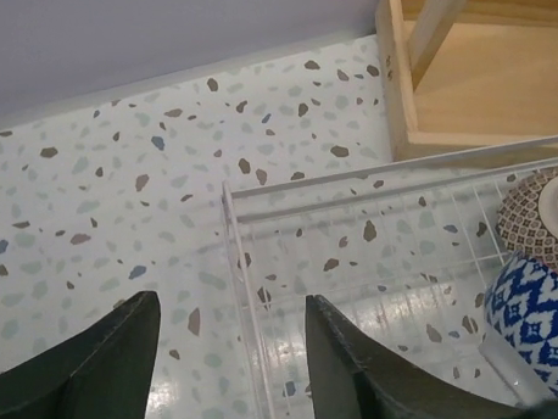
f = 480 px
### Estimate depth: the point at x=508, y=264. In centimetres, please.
Approximately 29.7 centimetres

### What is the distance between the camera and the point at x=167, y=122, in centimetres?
Approximately 55.6 centimetres

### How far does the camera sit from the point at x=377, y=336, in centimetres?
Approximately 47.6 centimetres

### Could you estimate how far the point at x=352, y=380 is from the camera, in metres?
Approximately 0.082 metres

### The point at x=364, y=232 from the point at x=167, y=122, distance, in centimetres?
Approximately 26.0 centimetres

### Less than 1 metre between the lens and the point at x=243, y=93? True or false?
True

